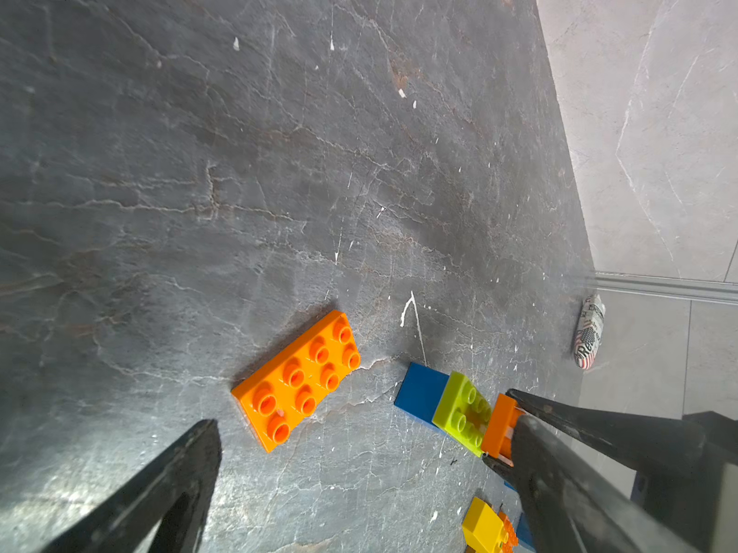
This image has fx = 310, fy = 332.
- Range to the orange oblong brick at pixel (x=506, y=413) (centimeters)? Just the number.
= 17.5
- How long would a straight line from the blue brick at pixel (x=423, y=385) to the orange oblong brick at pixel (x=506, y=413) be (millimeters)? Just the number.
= 55
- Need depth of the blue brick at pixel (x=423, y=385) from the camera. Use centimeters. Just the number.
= 21.3
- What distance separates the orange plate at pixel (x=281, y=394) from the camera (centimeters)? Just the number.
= 14.3
